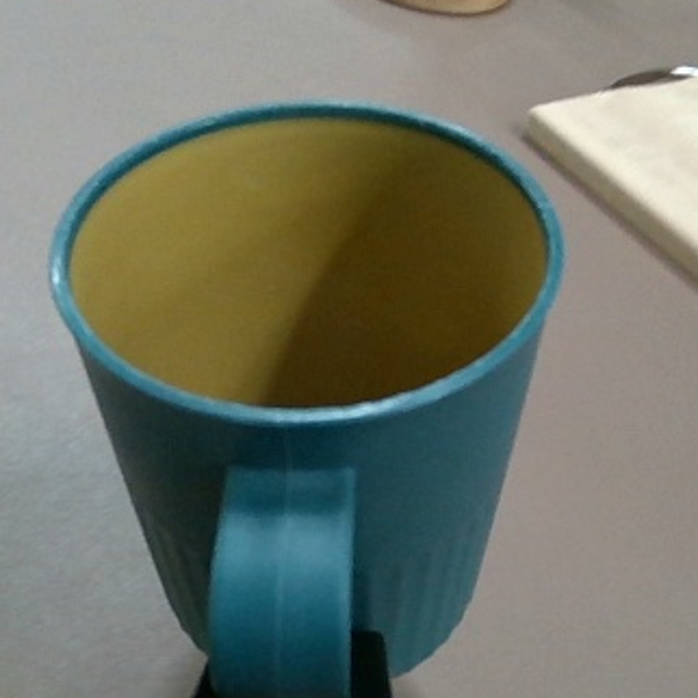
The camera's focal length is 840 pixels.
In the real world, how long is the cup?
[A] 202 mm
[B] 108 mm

[B] 108 mm

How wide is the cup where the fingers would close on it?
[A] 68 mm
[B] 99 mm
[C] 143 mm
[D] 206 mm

[A] 68 mm

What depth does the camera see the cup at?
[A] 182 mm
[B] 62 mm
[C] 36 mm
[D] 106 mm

[A] 182 mm

